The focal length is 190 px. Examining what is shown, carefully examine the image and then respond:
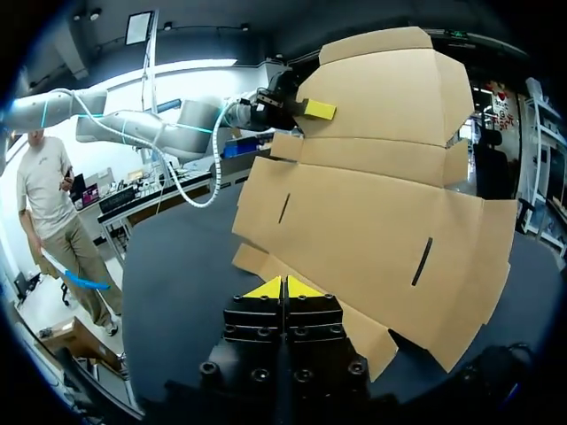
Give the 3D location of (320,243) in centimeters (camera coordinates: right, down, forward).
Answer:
(4.0, 3.6, 21.3)

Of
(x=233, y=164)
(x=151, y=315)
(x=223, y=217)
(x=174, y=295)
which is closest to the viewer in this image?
(x=151, y=315)

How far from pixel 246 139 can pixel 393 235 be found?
2.286 meters

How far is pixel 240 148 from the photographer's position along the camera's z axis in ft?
6.963

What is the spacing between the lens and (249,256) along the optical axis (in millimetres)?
278

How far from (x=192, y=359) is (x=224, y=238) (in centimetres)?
26.2

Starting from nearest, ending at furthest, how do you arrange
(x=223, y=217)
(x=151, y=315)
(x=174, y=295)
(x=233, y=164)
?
(x=151, y=315)
(x=174, y=295)
(x=223, y=217)
(x=233, y=164)

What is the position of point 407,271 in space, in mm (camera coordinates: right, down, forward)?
(105, 51, 131)

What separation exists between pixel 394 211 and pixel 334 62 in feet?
0.773

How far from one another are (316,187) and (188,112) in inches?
12.04

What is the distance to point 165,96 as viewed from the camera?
219.3cm

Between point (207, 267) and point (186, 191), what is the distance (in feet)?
3.935

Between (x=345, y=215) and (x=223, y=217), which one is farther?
(x=223, y=217)

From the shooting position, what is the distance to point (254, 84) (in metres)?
3.144

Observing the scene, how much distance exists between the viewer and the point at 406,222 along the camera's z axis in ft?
0.448

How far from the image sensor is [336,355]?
5.1 centimetres

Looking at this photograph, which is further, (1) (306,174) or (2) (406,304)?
(1) (306,174)

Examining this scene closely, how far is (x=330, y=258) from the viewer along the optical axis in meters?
0.199

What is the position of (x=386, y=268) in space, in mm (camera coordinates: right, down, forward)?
(91, 51, 146)

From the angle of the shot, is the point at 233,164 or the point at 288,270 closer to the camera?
the point at 288,270

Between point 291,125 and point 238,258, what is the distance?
239 mm

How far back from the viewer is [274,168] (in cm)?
29.4

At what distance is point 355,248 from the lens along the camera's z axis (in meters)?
0.175
